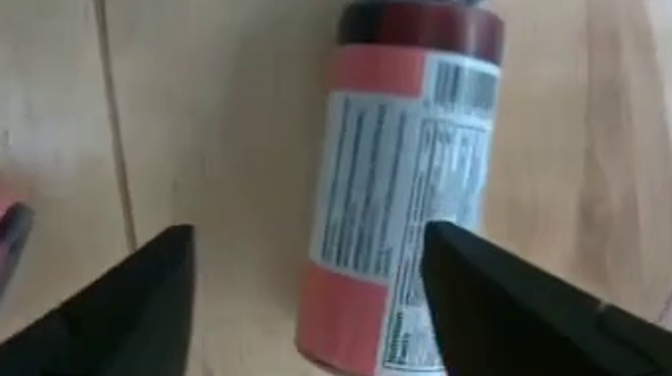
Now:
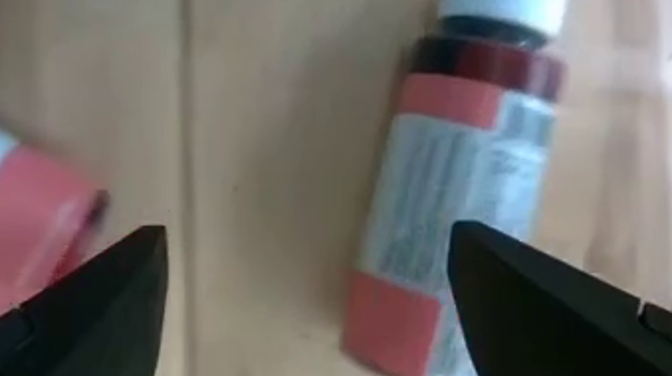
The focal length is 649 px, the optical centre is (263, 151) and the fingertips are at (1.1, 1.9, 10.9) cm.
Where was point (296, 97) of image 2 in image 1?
[227, 84]
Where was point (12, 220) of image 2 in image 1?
out of view
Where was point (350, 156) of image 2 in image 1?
[294, 139]
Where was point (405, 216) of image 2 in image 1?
[338, 198]
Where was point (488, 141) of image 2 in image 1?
[418, 109]
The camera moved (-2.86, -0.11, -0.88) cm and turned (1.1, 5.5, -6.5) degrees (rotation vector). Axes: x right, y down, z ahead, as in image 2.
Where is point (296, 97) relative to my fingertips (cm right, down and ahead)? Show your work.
Same point in image 1: (227, 84)
Lens distortion: small
Corrected for the turn = (227, 84) rotated by (-1.1, -5.5, 6.5) degrees = (171, 89)
Parallax in x = 171 - 296 = -125 px
Pixels from centre = 171 - 263 = -92 px
Depth = (focal length · move right - pixels from centre · move ahead) / parallax = (649 · (-2.86) - (-92) · (-0.88)) / (-125) = (-1856.14 - 80.96) / (-125) = -1937.1 / (-125) = 15.5 cm
Right of the camera = (x - centre x) · depth / focal length = (296 - 263) · 15.5 / 649 = 0.8 cm
Down from the camera = (y - centre y) · depth / focal length = (97 - 151) · 15.5 / 649 = -1.3 cm
From the fingertips = (right, down, depth) - fingertips = (0.8, -1.3, 15.5) - (1.1, 1.9, 10.9) = (-0.3, -3.2, 4.6) cm
Between the fingers? no
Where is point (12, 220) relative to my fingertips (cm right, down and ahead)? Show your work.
Same point in image 1: out of view, so can't triangulate
Depth by eye ≈ 11.2 cm
Right of the camera = (x - centre x) · depth / focal length = (12 - 263) · 11.2 / 649 = -4.3 cm
Down from the camera = (y - centre y) · depth / focal length = (220 - 151) · 11.2 / 649 = 1.2 cm
From the fingertips = (right, down, depth) - fingertips = (-4.3, 1.2, 11.2) - (1.1, 1.9, 10.9) = (-5.4, -0.7, 0.3) cm
Between the fingers? no
